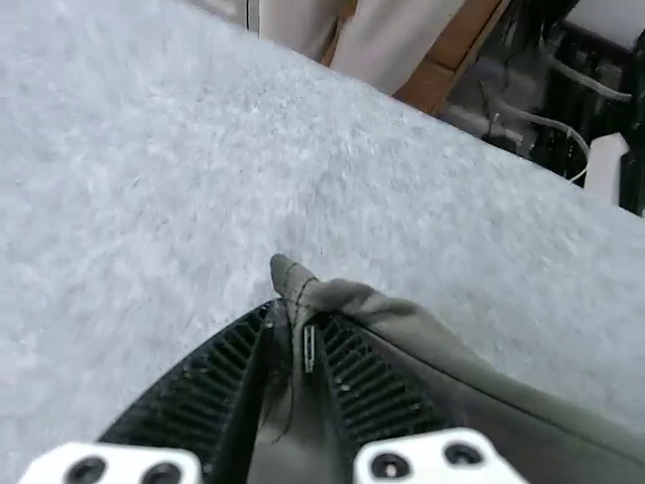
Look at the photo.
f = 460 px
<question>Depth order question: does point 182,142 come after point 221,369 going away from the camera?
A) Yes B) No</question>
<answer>A) Yes</answer>
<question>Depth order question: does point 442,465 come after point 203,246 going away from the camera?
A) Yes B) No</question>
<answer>B) No</answer>
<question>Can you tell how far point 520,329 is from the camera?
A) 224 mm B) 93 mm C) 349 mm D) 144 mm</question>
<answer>C) 349 mm</answer>
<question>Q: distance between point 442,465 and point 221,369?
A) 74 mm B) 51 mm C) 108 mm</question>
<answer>B) 51 mm</answer>
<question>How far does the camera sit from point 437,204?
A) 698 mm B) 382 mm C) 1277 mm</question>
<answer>B) 382 mm</answer>
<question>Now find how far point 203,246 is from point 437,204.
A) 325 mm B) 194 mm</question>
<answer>B) 194 mm</answer>
